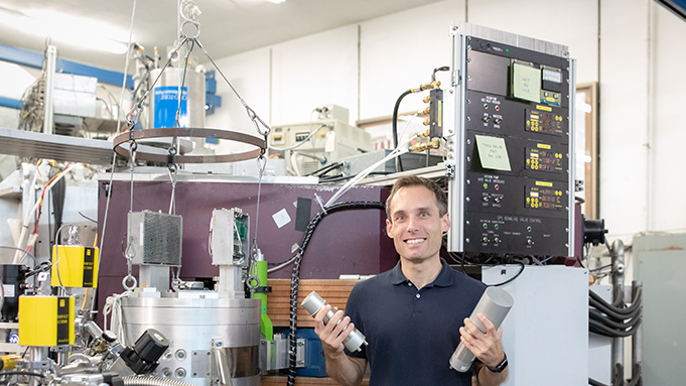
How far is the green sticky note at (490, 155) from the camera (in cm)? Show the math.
Edge pixels: (493, 136), (493, 169)
True size ≈ 10.8 cm
Apparent size = 169 - 136 = 33 px
Focal length ≈ 650 px
Depth = focal length × true size / apparent size = 650 × 10.8 / 33 = 212.7 cm
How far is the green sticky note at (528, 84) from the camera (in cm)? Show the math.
Edge pixels: (526, 64), (526, 100)
True size ≈ 12.1 cm
Apparent size = 100 - 64 = 36 px
Depth = focal length × true size / apparent size = 650 × 12.1 / 36 = 218.5 cm
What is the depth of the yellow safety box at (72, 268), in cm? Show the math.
Edge pixels: (51, 267), (98, 266)
True size ≈ 11.1 cm
Apparent size = √((98 - 51)² + (267 - 266)²) = 47 px
Depth = focal length × true size / apparent size = 650 × 11.1 / 47 = 153.5 cm
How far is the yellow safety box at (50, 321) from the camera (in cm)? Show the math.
Edge pixels: (18, 321), (74, 321)
True size ≈ 11.4 cm
Apparent size = 74 - 18 = 56 px
Depth = focal length × true size / apparent size = 650 × 11.4 / 56 = 132.3 cm
